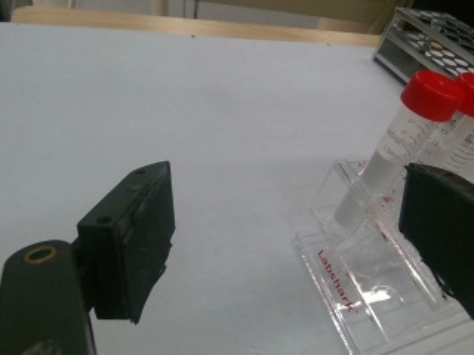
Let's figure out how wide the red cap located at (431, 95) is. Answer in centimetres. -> 2.0
